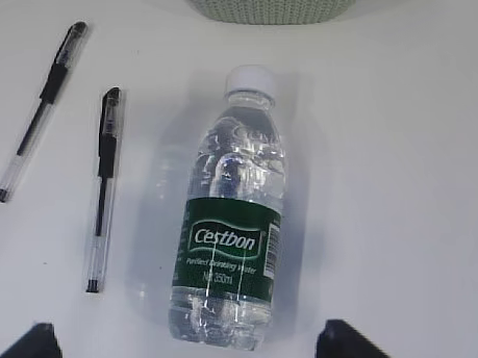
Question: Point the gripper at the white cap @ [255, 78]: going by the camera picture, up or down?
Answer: Up from the camera's view.

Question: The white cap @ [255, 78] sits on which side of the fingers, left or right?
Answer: Right, I think.

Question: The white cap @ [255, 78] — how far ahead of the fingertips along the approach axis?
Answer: Still 23.2 cm.

